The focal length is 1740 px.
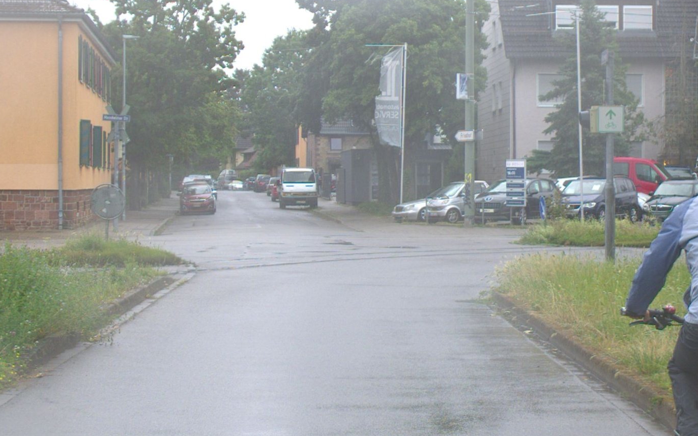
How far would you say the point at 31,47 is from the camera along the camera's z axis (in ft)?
179

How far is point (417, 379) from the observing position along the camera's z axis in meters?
13.9

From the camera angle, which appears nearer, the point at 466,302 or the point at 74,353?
the point at 74,353

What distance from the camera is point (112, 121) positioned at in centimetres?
6447

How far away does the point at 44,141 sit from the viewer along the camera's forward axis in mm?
54565

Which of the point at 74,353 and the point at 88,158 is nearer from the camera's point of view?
the point at 74,353

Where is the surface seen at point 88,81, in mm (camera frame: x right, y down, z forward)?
(-8160, -4265, 54617)

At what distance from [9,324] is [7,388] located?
1782 millimetres

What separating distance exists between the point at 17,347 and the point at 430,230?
42772 mm

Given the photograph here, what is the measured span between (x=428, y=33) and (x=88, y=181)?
20761 mm

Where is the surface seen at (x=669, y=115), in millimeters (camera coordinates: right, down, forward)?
(13933, -4407, 75695)

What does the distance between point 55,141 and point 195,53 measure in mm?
25743

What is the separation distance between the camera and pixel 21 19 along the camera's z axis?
54367mm

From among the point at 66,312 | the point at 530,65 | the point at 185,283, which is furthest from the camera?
the point at 530,65

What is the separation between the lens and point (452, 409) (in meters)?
12.0

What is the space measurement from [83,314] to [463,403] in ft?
14.1

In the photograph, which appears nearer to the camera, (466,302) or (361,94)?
(466,302)

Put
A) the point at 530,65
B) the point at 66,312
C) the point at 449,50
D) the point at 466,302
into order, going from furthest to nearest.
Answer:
the point at 530,65
the point at 449,50
the point at 466,302
the point at 66,312

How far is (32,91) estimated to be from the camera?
179ft

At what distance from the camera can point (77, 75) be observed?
5460 centimetres

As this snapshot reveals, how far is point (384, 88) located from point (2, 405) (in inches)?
2386

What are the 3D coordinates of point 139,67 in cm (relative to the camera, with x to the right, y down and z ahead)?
(-925, -657, 7678)

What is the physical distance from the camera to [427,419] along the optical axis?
11459 millimetres
